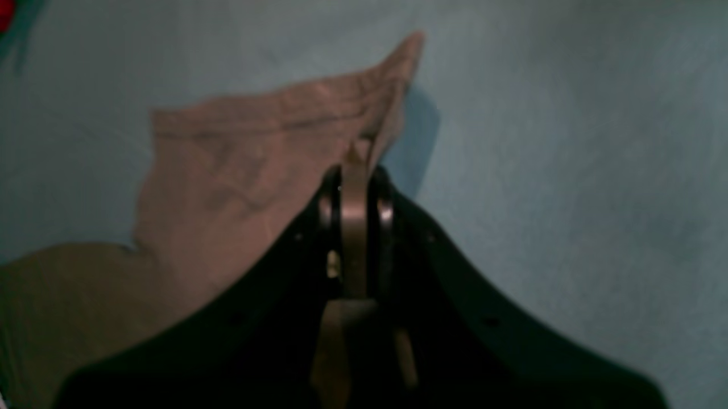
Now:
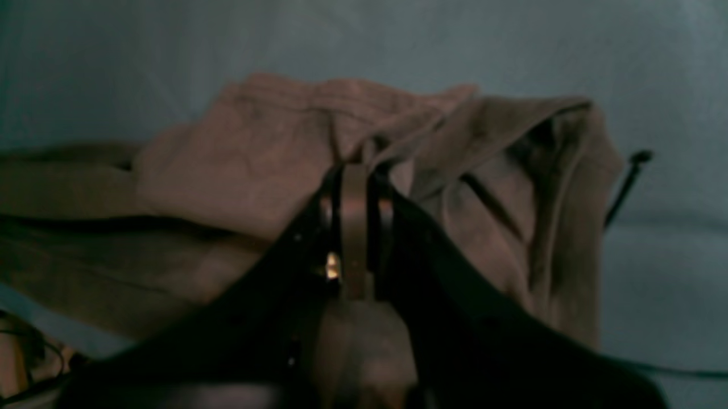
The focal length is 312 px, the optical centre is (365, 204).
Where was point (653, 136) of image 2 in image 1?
out of view
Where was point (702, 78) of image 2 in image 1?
out of view
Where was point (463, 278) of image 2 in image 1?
on the gripper
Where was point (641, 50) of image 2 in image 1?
out of view
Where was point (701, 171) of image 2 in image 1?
out of view
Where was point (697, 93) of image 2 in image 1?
out of view
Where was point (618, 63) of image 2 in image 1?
out of view
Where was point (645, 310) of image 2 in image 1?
out of view
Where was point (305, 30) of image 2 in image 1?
hidden
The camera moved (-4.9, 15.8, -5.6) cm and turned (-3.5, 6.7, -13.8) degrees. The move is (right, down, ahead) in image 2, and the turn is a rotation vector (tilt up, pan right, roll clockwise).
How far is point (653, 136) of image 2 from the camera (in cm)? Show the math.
Same point in image 1: out of view, so can't triangulate
Depth ~ 14.4 cm
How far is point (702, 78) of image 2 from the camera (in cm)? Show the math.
Same point in image 1: out of view, so can't triangulate
Depth ~ 13.8 cm
